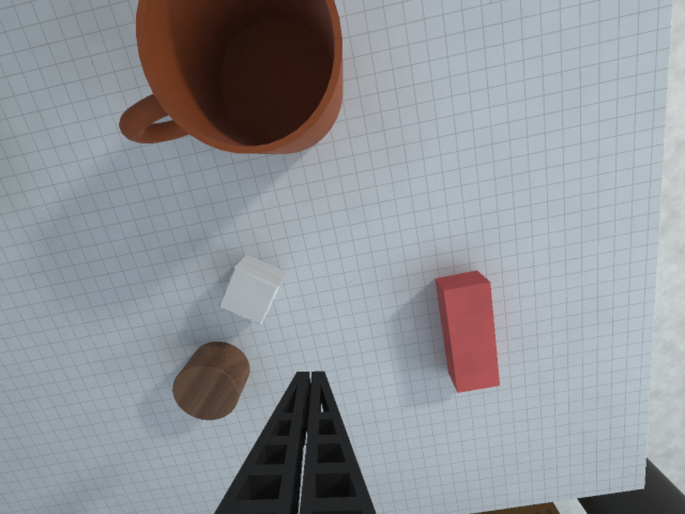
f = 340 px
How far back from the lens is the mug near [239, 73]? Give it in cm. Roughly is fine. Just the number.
21
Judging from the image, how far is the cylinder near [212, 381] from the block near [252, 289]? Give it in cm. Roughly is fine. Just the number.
8
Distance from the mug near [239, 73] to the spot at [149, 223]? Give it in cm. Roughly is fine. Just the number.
12
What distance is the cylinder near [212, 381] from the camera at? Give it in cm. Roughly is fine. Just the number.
24
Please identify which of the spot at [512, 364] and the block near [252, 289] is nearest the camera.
block near [252, 289]
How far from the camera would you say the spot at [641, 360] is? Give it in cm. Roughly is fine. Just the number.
27
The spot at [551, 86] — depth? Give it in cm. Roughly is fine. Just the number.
21
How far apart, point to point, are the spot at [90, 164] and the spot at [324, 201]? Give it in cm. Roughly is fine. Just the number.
16
